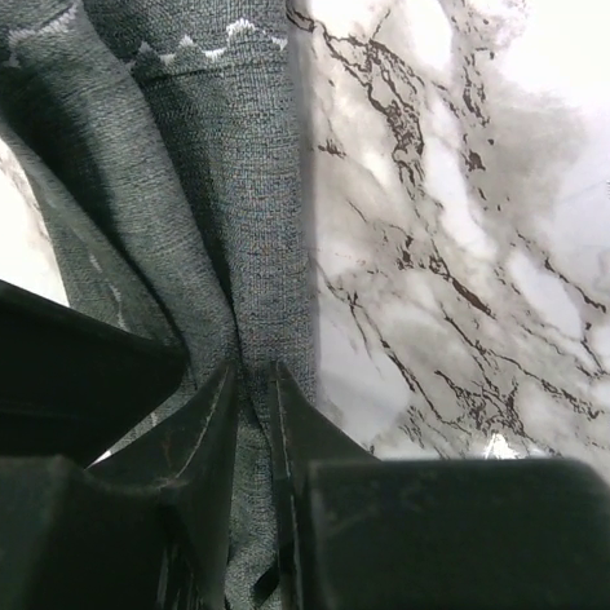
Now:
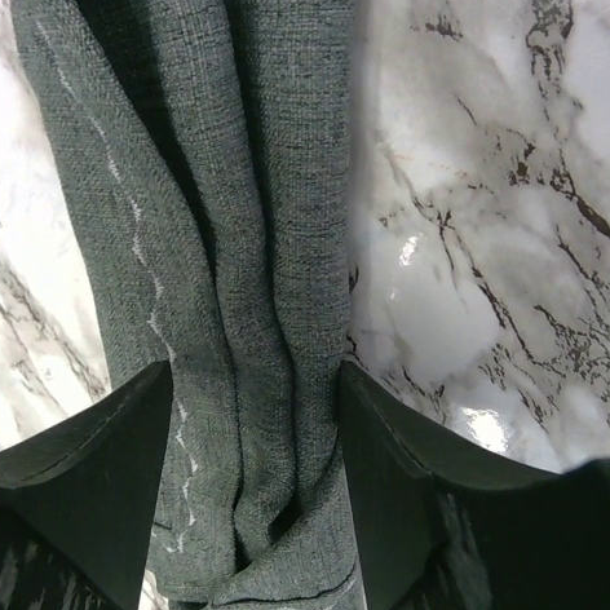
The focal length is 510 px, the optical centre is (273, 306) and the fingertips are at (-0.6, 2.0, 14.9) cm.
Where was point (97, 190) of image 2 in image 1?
[84, 279]
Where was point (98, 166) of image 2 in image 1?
[83, 260]
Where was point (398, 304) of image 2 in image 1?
[327, 373]
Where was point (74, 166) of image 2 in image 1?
[64, 261]
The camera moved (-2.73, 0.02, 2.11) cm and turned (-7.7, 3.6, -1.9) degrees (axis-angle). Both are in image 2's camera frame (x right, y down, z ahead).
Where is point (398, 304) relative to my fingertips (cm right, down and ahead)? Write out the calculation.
Match in image 1: (327, 373)
Lens distortion: small
Corrected for the turn = (327, 373) rotated by (7.7, -3.6, 1.9) degrees = (293, 305)
Disparity in x = 293 - 398 = -105 px
Pixels from centre = 293 - 273 = 20 px
Depth = (focal length × move right - pixels from centre × move ahead) / disparity = (510 × (-2.73) - 20 × 2.11) / (-105) = (-1392.3 - 42.2) / (-105) = -1434.5 / (-105) = 13.7 cm
Right of the camera = (x - centre x) × depth / focal length = (398 - 273) × 13.7 / 510 = 3.4 cm
Down from the camera = (y - centre y) × depth / focal length = (304 - 306) × 13.7 / 510 = -0.1 cm
Offset = (right, down, depth) - fingertips = (3.4, -0.1, 13.7) - (-0.6, 2.0, 14.9) = (4.0, -2.1, -1.2) cm
Between the fingers? no
